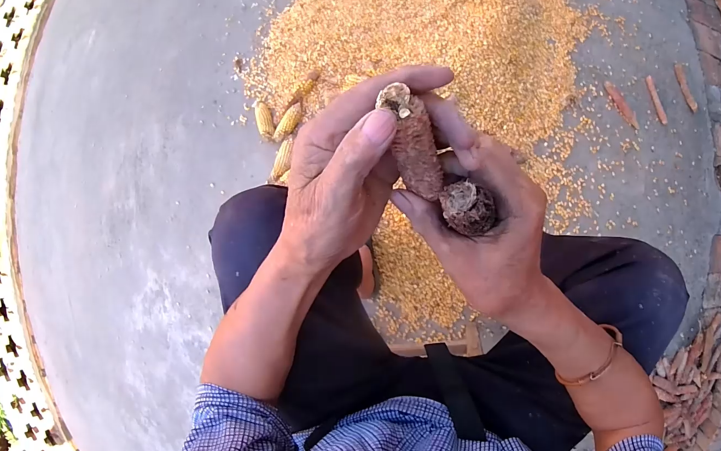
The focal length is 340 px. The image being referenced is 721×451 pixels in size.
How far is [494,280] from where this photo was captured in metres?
0.197

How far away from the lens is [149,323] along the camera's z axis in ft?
3.299

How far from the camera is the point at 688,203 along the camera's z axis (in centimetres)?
55.9

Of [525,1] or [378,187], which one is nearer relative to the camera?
[378,187]

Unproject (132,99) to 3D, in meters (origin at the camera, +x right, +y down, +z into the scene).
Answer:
(-0.849, -0.449, 0.959)

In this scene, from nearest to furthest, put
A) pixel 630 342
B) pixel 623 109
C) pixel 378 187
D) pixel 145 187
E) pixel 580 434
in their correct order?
pixel 378 187, pixel 630 342, pixel 580 434, pixel 623 109, pixel 145 187

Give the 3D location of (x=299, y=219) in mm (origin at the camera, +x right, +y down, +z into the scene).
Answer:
(-34, -3, 188)

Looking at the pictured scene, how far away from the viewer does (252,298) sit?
9.80 inches

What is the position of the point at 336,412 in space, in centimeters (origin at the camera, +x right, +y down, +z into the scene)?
(-3.7, 23.0, 37.2)

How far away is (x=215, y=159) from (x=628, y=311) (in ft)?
3.110

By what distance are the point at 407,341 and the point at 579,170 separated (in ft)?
1.904

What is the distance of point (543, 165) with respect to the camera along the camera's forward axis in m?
0.668

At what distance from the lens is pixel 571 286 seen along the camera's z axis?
0.337 m

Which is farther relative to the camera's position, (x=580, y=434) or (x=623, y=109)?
(x=623, y=109)

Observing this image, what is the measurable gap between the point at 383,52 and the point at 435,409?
0.733m

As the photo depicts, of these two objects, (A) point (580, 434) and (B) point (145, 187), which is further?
(B) point (145, 187)

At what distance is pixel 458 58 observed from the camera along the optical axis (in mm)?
657

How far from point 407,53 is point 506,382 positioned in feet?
2.285

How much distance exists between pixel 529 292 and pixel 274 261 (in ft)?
0.575

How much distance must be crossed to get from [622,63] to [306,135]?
0.869 metres

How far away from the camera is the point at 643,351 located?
0.777ft

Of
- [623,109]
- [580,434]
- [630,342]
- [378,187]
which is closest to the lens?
[378,187]

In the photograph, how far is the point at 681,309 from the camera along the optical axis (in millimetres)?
220
